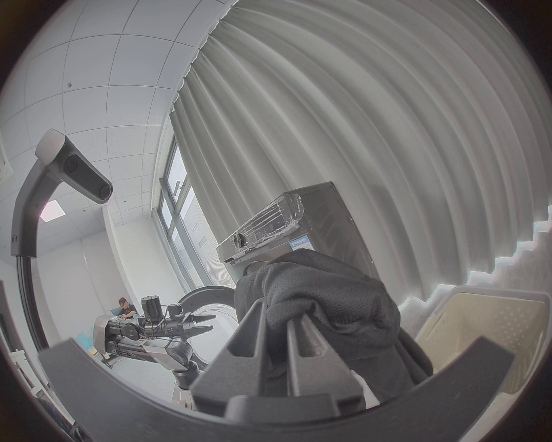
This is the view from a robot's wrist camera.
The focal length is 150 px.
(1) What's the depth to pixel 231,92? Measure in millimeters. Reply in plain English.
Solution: Measured from the camera, pixel 231,92 is 892 millimeters away.
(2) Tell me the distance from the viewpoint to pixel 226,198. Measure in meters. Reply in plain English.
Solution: The z-distance from the camera to pixel 226,198 is 1.20 meters.
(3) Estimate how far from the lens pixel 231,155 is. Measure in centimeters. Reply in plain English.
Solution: The estimated depth of pixel 231,155 from the camera is 109 centimeters.
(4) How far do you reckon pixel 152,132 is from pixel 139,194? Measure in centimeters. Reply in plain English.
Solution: Between pixel 152,132 and pixel 139,194, the distance is 168 centimeters.
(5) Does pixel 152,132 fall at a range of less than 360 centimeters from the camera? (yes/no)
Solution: Yes.
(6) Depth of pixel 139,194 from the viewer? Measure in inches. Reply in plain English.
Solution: The estimated depth of pixel 139,194 from the camera is 101 inches.
